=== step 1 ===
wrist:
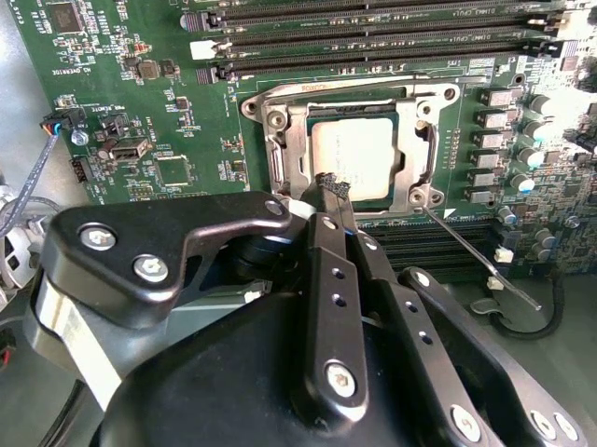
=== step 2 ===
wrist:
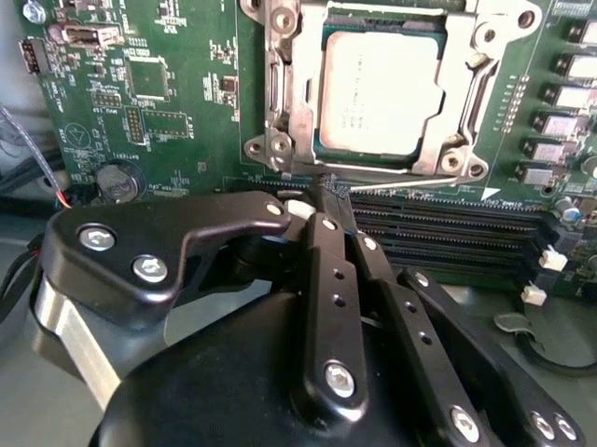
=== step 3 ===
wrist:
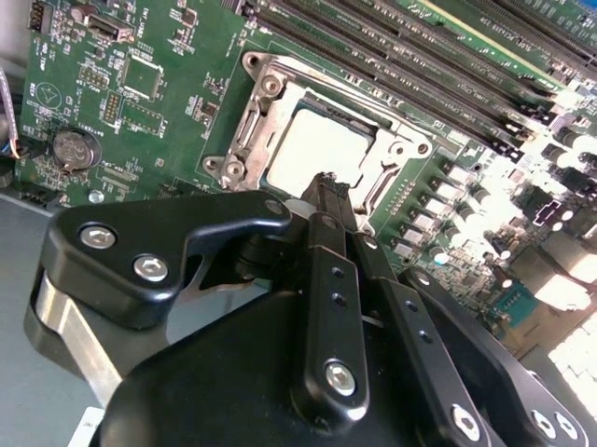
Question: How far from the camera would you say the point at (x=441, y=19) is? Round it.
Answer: About 16 centimeters.

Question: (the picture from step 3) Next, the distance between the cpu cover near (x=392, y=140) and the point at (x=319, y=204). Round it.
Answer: About 6 centimeters.

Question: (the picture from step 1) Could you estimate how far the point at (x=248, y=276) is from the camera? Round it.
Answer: About 11 centimeters.

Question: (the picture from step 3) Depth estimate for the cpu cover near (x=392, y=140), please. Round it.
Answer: About 18 centimeters.

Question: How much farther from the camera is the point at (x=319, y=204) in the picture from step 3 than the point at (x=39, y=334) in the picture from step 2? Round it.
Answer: 6 centimeters.

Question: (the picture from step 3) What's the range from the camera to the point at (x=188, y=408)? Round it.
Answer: About 6 centimeters.

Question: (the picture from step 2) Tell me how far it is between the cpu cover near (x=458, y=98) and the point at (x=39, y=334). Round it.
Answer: About 14 centimeters.

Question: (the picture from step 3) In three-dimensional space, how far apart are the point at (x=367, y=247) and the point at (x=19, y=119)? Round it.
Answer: About 19 centimeters.

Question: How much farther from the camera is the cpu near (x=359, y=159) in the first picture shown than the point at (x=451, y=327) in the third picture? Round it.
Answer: 8 centimeters.

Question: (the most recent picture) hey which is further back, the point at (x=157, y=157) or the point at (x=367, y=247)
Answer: The point at (x=157, y=157).

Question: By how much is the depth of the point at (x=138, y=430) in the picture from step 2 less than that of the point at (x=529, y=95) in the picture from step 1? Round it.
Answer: 12 centimeters.

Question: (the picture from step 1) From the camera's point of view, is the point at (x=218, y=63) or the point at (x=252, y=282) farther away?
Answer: The point at (x=218, y=63).

